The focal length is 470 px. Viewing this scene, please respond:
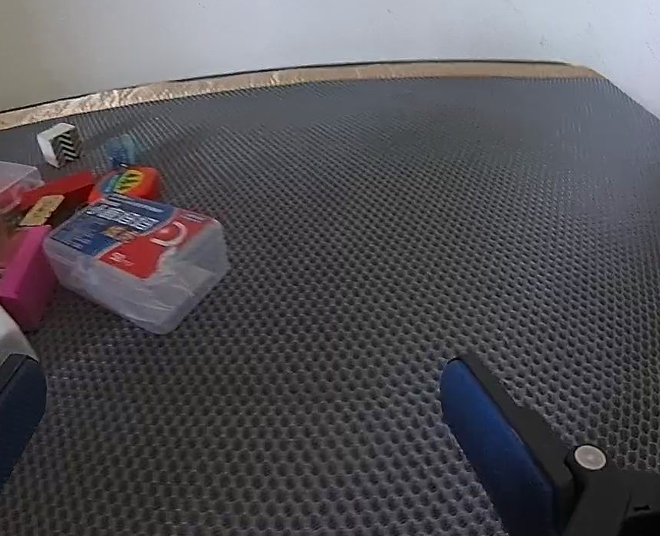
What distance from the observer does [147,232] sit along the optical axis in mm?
223

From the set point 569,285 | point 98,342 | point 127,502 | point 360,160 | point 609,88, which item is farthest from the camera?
point 609,88

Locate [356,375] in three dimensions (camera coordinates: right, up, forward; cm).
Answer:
(1.3, -4.9, 21.3)

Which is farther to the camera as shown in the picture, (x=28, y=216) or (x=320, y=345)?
(x=28, y=216)

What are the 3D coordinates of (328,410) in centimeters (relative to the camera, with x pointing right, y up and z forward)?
(0.1, -6.1, 19.6)

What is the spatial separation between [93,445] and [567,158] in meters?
0.39

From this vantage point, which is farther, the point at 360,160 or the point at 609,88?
the point at 609,88

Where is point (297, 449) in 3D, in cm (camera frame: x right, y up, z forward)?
(-1.1, -7.6, 18.5)

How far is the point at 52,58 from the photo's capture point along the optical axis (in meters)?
0.51

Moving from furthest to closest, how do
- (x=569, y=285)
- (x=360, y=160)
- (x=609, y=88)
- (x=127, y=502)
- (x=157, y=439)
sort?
1. (x=609, y=88)
2. (x=360, y=160)
3. (x=569, y=285)
4. (x=157, y=439)
5. (x=127, y=502)

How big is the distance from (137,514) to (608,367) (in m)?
0.23

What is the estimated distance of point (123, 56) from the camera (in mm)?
527

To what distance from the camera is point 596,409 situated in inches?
7.41

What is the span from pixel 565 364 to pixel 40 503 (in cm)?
24.5

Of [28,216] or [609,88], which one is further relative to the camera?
[609,88]

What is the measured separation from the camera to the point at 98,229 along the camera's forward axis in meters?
0.23

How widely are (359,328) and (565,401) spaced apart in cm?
11.0

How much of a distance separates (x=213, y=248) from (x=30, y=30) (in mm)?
520

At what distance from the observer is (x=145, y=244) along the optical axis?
8.53 inches

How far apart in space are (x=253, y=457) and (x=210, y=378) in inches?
1.85

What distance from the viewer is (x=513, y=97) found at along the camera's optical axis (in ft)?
1.50

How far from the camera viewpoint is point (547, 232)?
285 mm

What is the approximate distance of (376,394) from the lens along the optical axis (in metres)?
0.20
